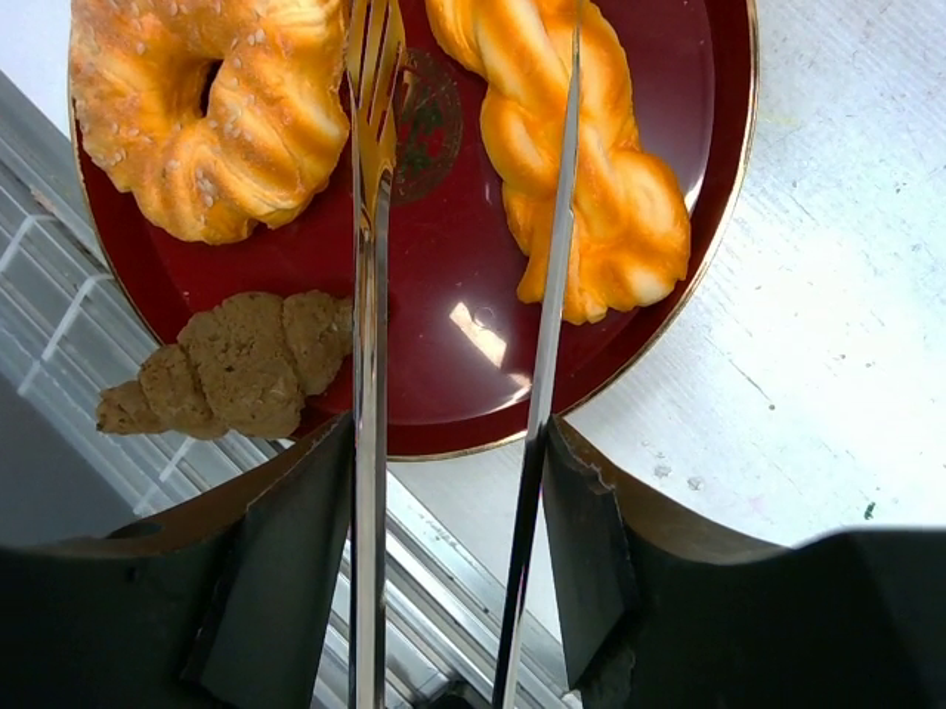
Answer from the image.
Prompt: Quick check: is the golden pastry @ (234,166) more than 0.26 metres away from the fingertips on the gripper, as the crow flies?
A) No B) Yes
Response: A

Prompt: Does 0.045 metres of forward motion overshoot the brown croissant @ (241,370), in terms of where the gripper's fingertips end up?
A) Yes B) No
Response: B

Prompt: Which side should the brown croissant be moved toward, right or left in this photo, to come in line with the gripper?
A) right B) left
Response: A

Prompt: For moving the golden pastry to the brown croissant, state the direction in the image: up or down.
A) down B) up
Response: A

